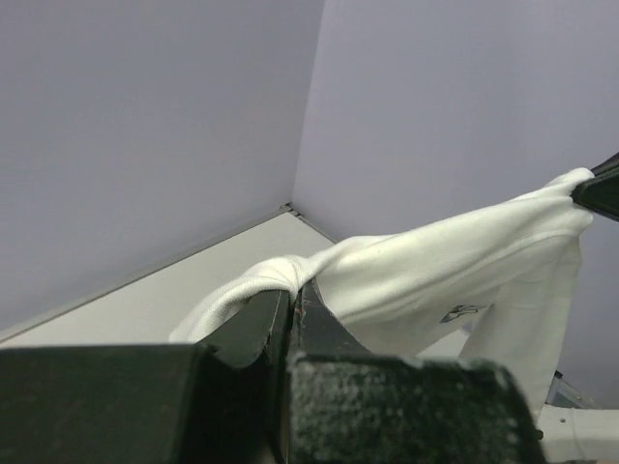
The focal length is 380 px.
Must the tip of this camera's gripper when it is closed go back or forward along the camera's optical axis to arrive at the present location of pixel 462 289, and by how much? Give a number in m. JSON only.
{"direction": "forward", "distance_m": 0.078}

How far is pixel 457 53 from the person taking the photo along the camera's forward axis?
0.72 m

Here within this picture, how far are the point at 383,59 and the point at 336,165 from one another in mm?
299

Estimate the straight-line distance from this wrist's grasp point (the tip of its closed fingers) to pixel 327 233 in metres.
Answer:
1.00

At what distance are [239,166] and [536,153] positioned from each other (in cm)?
64.3

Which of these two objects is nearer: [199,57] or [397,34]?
[199,57]

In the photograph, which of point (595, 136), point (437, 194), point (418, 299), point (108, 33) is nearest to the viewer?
point (418, 299)

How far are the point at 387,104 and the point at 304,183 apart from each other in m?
0.37

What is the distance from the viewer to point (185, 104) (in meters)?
0.74

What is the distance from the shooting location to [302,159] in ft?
3.67

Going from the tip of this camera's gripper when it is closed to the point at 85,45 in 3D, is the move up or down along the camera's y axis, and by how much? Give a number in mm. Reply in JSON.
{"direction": "up", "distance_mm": 300}

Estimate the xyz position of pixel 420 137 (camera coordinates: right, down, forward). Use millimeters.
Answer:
(250, -219, 841)

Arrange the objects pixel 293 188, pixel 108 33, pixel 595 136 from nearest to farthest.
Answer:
pixel 108 33 < pixel 595 136 < pixel 293 188

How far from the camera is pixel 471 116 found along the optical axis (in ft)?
2.46

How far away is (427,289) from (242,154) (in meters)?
0.80

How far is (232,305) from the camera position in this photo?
0.12 m

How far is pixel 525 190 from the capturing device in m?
0.73

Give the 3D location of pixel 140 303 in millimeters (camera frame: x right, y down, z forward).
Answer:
(-350, 140, 794)

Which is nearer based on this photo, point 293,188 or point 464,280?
point 464,280

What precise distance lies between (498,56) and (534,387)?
1.960 ft

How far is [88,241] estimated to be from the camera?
739 millimetres

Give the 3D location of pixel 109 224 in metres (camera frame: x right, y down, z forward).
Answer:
(-0.395, -0.023, 0.756)

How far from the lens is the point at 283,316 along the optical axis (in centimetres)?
9.7

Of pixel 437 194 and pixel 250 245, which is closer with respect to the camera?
pixel 437 194

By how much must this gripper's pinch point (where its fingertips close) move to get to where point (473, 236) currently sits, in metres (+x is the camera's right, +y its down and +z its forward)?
(0.101, -0.017, 0.071)

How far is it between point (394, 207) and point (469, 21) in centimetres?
42.7

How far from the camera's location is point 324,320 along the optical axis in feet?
0.31
